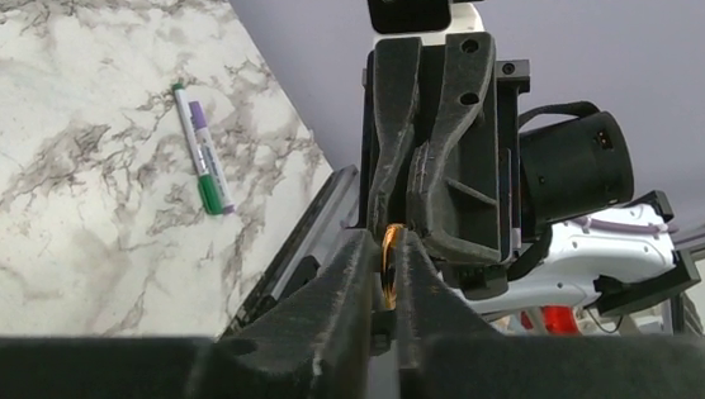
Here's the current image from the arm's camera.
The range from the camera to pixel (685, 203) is 28.5 inches.
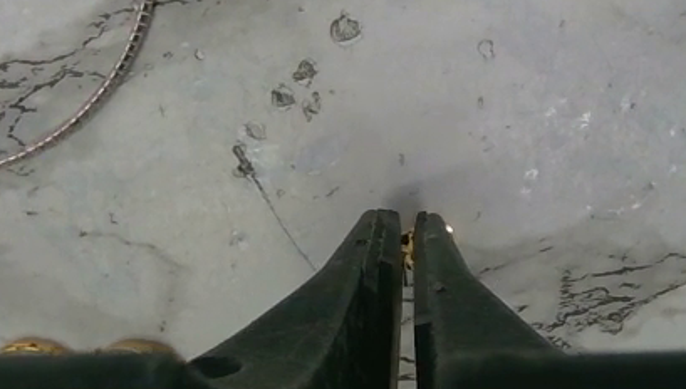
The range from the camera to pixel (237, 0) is 5.6 inches.
